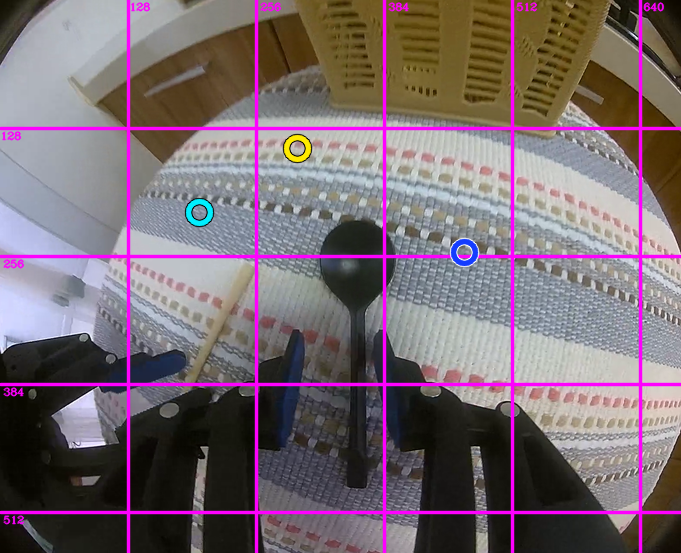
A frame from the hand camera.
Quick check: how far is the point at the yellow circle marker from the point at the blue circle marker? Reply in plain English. They're about 127 mm apart.
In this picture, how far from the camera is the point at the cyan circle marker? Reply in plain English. About 173 mm.
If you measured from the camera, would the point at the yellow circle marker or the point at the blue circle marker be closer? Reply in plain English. That's the point at the blue circle marker.
